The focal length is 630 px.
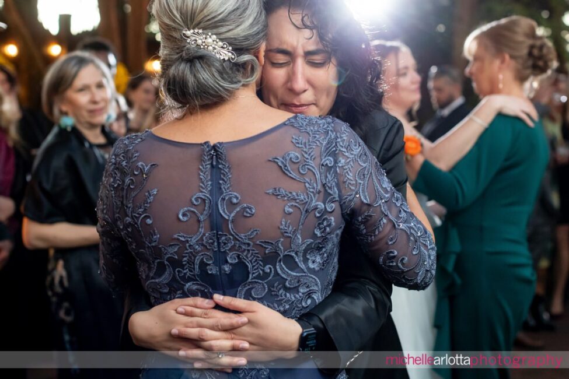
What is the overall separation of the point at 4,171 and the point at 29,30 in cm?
488

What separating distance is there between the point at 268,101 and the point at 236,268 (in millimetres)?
813

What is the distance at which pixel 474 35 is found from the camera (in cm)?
384

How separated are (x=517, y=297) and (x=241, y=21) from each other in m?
2.41

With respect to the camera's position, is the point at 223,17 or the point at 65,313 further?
the point at 65,313

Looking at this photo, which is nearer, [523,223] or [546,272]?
[523,223]

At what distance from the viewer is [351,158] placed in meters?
1.73

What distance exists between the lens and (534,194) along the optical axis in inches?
138

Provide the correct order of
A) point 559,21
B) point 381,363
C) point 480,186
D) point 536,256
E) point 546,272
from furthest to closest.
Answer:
point 559,21 > point 546,272 > point 536,256 > point 480,186 > point 381,363

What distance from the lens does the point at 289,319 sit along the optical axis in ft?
5.79

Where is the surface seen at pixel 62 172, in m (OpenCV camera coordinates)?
(-1.30, -0.10, 3.71)

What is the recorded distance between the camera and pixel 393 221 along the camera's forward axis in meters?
1.80

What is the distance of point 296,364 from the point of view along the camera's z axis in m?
1.82

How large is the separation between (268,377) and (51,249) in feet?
8.64

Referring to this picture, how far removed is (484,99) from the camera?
140 inches

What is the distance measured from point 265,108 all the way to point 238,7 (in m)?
0.28

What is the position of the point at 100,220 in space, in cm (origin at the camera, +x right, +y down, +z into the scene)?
(-56, 9, 192)

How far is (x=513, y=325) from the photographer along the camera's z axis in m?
3.44

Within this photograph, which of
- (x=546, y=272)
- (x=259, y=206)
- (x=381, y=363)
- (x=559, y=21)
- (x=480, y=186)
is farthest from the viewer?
(x=559, y=21)

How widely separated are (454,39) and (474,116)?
7.19 m

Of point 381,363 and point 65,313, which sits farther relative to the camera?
point 65,313

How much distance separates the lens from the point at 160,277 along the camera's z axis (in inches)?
70.6

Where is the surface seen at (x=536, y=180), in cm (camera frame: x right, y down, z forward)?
(139, -5, 348)
